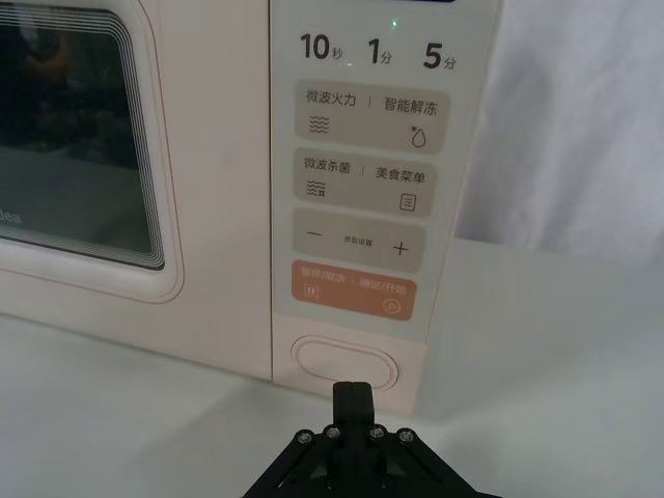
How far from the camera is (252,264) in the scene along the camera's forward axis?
200 mm

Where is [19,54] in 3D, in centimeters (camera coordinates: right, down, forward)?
(-14.1, -8.9, 18.3)

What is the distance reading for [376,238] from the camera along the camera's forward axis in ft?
0.58

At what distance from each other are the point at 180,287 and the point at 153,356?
0.07 metres

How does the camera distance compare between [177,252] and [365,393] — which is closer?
[365,393]

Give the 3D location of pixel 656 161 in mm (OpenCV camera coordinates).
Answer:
(355, -98, 441)

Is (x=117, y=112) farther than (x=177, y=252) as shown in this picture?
No

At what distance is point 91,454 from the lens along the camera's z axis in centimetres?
20.4

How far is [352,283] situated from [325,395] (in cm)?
9.3

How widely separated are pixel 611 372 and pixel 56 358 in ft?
1.22

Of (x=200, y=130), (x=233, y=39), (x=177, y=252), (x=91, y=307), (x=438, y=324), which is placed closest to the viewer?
(x=233, y=39)

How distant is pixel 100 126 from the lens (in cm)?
19.2

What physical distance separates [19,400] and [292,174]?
20.6 cm

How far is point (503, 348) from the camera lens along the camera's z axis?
297 millimetres

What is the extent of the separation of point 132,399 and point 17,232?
0.12 m

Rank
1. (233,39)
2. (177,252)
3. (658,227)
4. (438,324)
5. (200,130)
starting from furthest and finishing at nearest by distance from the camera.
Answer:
1. (658,227)
2. (438,324)
3. (177,252)
4. (200,130)
5. (233,39)

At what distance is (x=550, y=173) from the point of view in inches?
18.60

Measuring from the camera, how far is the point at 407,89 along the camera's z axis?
0.481 ft

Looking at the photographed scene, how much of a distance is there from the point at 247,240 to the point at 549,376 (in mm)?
223

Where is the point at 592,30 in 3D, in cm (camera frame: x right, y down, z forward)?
(26.3, -22.2, 40.6)

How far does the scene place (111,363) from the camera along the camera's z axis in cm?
25.7

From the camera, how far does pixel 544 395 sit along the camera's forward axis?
0.851 ft

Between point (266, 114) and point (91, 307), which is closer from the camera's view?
point (266, 114)
